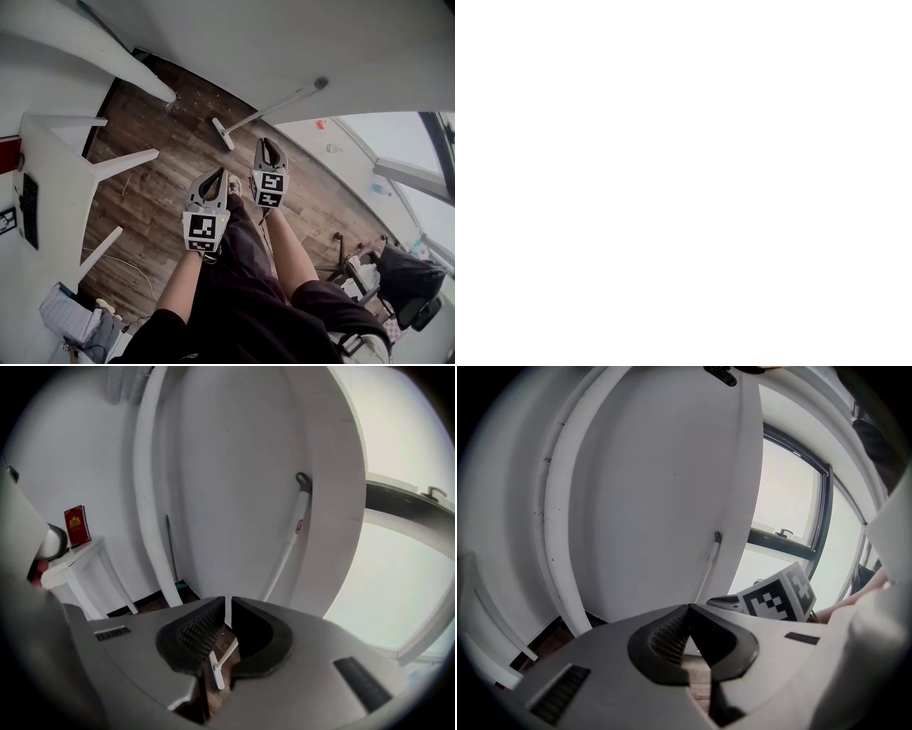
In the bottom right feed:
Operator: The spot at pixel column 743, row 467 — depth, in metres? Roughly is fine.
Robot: I'd estimate 0.29 m.
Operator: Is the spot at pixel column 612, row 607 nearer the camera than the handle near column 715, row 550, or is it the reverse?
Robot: The handle near column 715, row 550, by the look of it.
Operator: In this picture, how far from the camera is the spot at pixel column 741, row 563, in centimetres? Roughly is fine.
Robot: That's 73 cm.
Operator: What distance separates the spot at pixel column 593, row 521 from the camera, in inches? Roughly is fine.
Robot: Maybe 16 in.
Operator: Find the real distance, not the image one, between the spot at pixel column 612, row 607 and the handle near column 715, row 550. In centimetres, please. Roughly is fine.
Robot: Somewhere around 71 cm.
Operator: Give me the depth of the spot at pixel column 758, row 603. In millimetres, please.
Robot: Maybe 107 mm.
